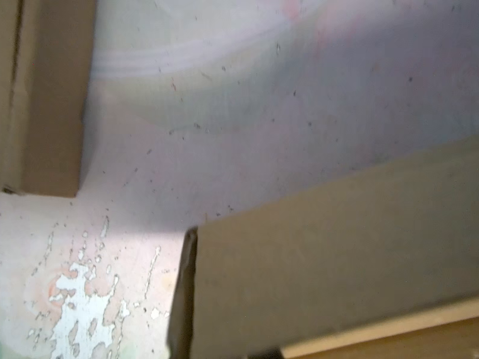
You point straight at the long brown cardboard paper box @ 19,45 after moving 106 millimeters left and 107 millimeters up.
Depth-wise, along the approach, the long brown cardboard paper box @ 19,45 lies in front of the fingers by 69 millimeters.
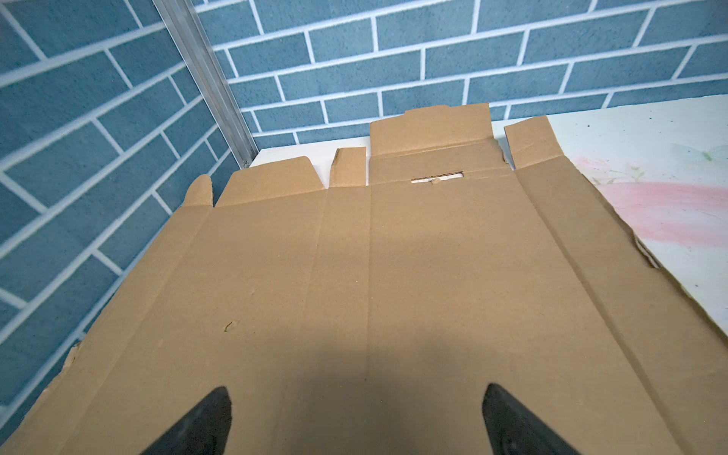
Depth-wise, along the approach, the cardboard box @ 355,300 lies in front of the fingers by 110 millimeters.
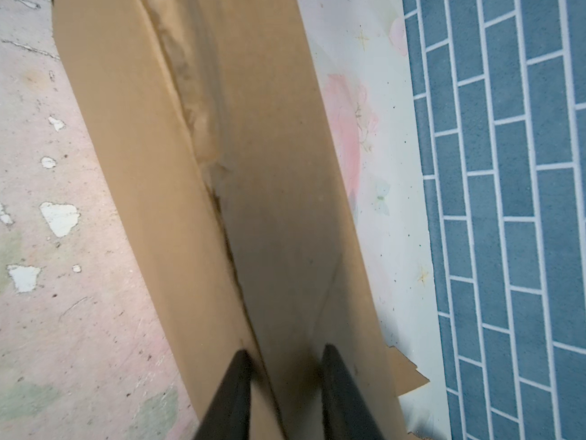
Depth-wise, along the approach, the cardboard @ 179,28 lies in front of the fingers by 16 millimeters.
